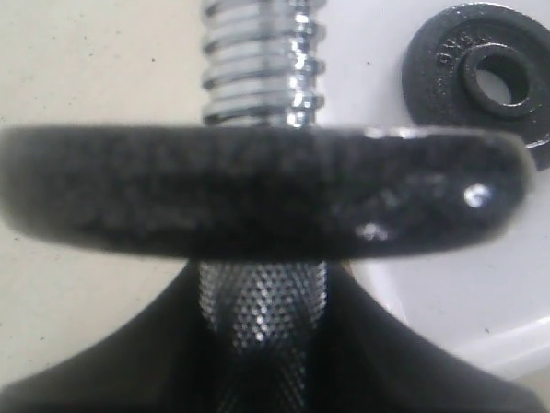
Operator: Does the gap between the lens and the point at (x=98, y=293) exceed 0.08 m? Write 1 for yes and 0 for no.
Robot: 1
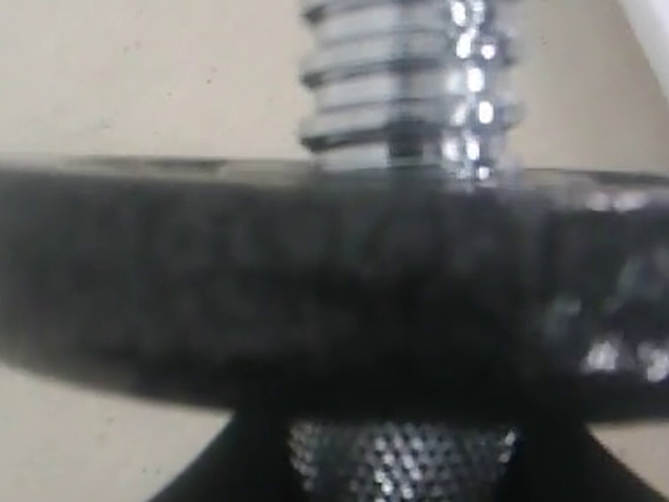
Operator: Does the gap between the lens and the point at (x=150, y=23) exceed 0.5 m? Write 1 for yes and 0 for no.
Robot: 0
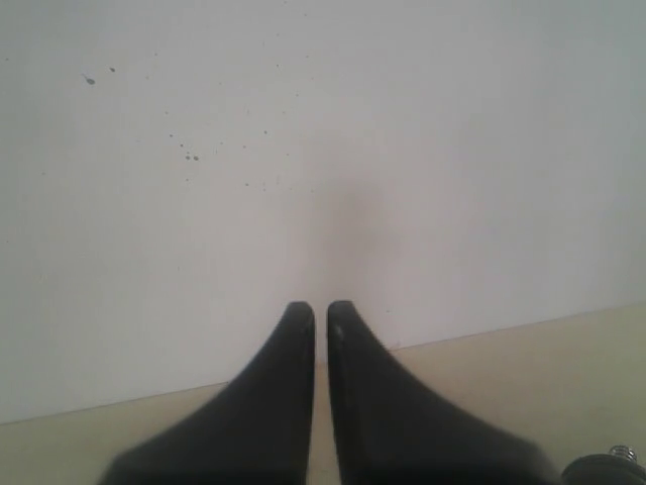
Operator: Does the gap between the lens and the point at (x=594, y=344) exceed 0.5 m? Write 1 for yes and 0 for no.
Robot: 1
